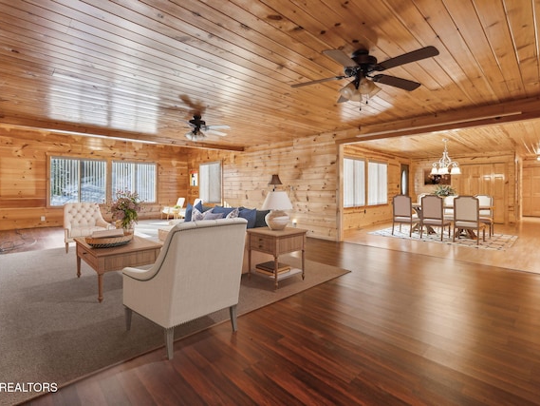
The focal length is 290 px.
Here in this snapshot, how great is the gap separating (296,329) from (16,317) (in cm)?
254

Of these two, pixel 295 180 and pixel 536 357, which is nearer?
pixel 536 357

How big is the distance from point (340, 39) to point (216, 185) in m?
8.09

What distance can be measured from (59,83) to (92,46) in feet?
4.47

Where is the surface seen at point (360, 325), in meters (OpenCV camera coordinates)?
(0.78, 1.06, 2.53)

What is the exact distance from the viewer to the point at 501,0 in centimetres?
202

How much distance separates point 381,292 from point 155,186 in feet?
31.2

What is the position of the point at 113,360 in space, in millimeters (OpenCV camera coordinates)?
(-1065, 1073, 2017)

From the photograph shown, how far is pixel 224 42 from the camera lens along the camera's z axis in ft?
8.62

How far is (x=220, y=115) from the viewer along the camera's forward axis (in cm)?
531

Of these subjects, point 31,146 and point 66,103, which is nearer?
point 66,103

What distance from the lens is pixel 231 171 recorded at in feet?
31.1

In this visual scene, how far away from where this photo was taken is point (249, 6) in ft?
6.92

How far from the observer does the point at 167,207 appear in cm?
1029

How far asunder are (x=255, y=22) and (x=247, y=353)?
8.24 ft

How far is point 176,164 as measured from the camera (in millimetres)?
11473

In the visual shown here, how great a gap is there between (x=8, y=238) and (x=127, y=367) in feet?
22.6

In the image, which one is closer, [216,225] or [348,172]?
[216,225]

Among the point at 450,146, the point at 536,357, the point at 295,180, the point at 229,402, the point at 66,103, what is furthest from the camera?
the point at 450,146

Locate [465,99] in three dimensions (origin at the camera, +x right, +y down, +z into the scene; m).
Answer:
(2.82, -1.49, 4.18)

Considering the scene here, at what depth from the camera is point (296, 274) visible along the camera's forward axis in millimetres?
3869

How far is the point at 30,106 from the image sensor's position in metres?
4.69

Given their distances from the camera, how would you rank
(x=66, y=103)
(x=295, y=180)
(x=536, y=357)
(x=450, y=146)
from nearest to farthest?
(x=536, y=357)
(x=66, y=103)
(x=295, y=180)
(x=450, y=146)
